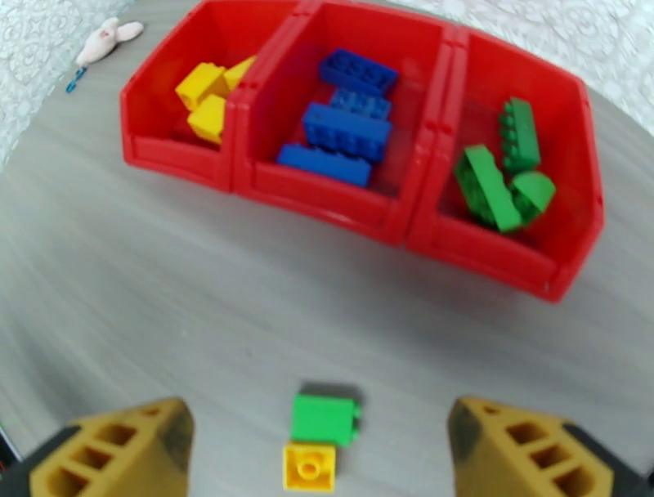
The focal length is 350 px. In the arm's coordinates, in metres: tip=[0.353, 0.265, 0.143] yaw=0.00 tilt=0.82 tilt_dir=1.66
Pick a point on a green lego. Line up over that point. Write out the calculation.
Green lego: at (323, 420)
Where the gripper would land: (349, 391)
Offset right in the picture ≈ -0.015 m
Offset up in the picture ≈ -0.018 m
Picture right, in the arm's axes = (cos(yaw), sin(yaw)) = (cos(0.00), sin(0.00)) = (1.000, 0.000)
Picture up, in the arm's axes = (-sin(yaw), cos(yaw)) = (0.000, 1.000)
Move = offset right × picture right + offset up × picture up = -0.015 × (1.000, 0.000) + (-0.018) × (0.000, 1.000) = (-0.015, -0.018) m
New position = tip + move = (0.353, 0.265) + (-0.015, -0.018) = (0.338, 0.247) m
Length of the move = √((-0.015)² + (-0.018)²) = 0.023 m
Lined up before moving (within 0.02 m)? 0.023 ≥ 0.02, so no
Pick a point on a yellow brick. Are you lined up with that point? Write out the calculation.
Yellow brick: at (205, 82)
Where the gripper would land: (349, 391)
Offset right in the picture ≈ -0.116 m
Offset up in the picture ≈ 0.245 m
Picture right, in the arm's axes = (cos(yaw), sin(yaw)) = (cos(0.00), sin(0.00)) = (1.000, 0.000)
Picture up, in the arm's axes = (-sin(yaw), cos(yaw)) = (0.000, 1.000)
Move = offset right × picture right + offset up × picture up = -0.116 × (1.000, 0.000) + 0.245 × (0.000, 1.000) = (-0.116, 0.245) m
New position = tip + move = (0.353, 0.265) + (-0.116, 0.245) = (0.237, 0.510) m
Length of the move = √((-0.116)² + 0.245²) = 0.271 m
Lined up (within 0.02 m)? 0.271 ≥ 0.02, so no
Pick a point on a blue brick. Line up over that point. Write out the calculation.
Blue brick: at (346, 69)
Where the gripper would land: (349, 391)
Offset right in the picture ≈ 0.008 m
Offset up in the picture ≈ 0.254 m
Picture right, in the arm's axes = (cos(yaw), sin(yaw)) = (cos(0.00), sin(0.00)) = (1.000, 0.000)
Picture up, in the arm's axes = (-sin(yaw), cos(yaw)) = (0.000, 1.000)
Move = offset right × picture right + offset up × picture up = 0.008 × (1.000, 0.000) + 0.254 × (0.000, 1.000) = (0.008, 0.254) m
New position = tip + move = (0.353, 0.265) + (0.008, 0.254) = (0.361, 0.519) m
Length of the move = √(0.008² + 0.254²) = 0.254 m
Lined up before moving (within 0.02 m)? 0.254 ≥ 0.02, so no
